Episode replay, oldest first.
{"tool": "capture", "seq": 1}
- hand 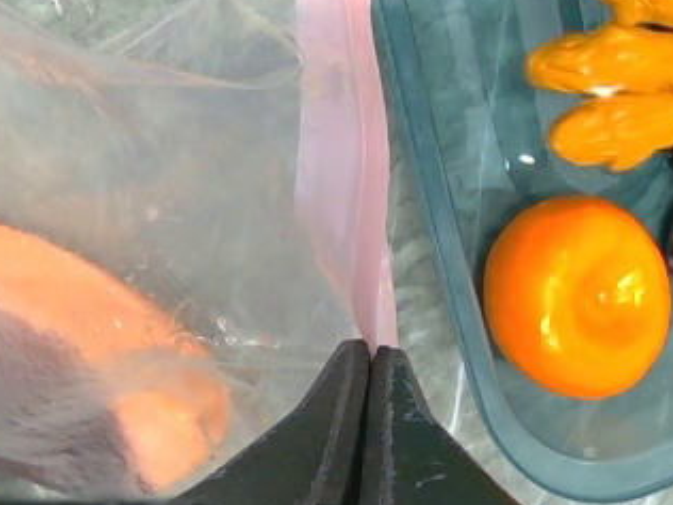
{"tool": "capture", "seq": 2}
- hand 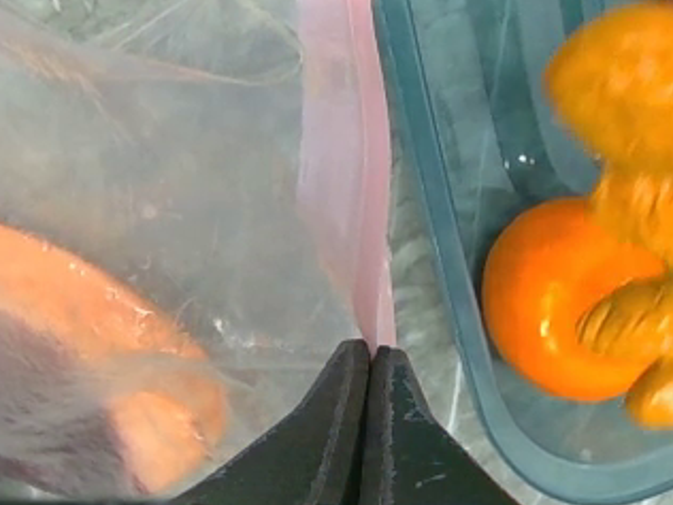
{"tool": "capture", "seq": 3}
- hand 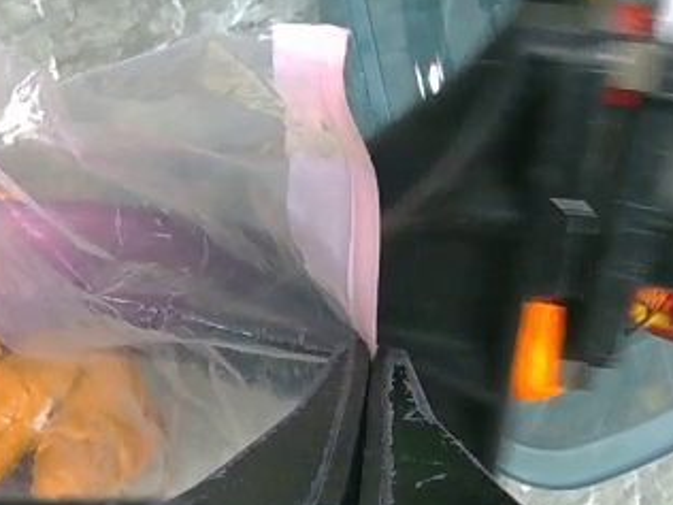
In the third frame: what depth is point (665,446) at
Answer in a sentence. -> The depth of point (665,446) is 357 mm.
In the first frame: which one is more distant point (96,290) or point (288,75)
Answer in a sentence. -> Depth comparison of point (96,290) and point (288,75): the farther is point (288,75).
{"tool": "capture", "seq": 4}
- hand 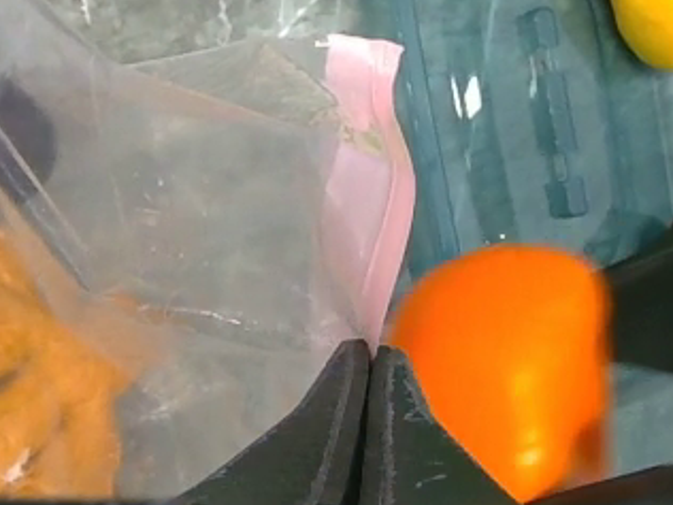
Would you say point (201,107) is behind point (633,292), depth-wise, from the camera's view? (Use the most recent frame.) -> yep
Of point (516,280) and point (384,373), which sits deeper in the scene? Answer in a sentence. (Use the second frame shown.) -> Ranking point (516,280) and point (384,373) by depth, the farther comes out as point (516,280).
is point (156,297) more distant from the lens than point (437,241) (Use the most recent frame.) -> nope
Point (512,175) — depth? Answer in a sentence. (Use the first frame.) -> Relative to the camera, point (512,175) sits at a depth of 372 mm.
